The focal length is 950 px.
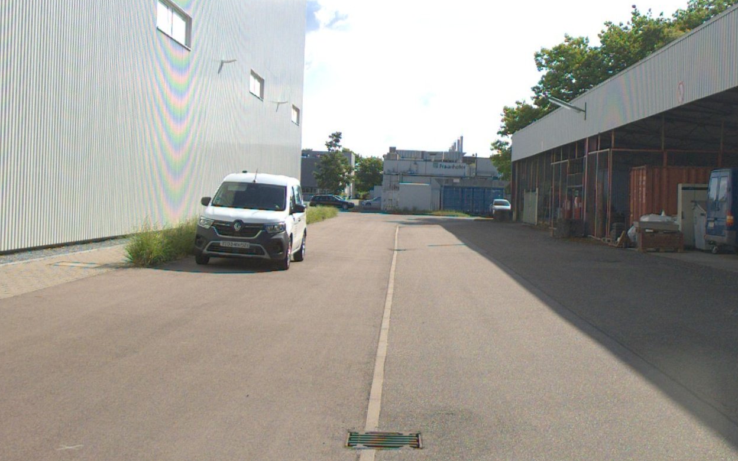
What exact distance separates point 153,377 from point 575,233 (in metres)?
31.2

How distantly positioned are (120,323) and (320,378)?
3.36 m

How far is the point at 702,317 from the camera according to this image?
12235 millimetres

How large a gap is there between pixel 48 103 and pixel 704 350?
1398cm

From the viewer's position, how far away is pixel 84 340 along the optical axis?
31.4 ft

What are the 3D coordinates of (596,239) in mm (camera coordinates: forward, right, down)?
(34982, 8441, 311)

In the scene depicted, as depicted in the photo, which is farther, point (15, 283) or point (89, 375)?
point (15, 283)

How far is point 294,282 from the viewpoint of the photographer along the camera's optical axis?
16.5 m

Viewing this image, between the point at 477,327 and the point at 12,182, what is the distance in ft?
32.0

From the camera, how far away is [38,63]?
726 inches

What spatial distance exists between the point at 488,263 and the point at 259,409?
15.5 m

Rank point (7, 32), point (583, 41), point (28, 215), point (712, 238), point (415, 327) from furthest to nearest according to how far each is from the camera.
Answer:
point (583, 41) → point (712, 238) → point (28, 215) → point (7, 32) → point (415, 327)

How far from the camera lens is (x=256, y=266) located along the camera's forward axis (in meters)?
19.3

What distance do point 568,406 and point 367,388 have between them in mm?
1738

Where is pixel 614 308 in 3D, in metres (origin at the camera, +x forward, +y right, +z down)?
(13.31, 3.46, 1.05)

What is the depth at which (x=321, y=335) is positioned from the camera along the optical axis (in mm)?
10855

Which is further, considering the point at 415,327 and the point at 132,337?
the point at 415,327

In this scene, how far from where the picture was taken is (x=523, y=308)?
13278 millimetres

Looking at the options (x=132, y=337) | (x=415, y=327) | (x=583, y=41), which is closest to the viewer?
(x=132, y=337)

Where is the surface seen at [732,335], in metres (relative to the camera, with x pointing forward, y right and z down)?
(10.57, 4.10, 1.13)

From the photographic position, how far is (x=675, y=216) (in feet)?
99.6

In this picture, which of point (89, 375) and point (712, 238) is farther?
point (712, 238)

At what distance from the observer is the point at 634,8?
244 ft
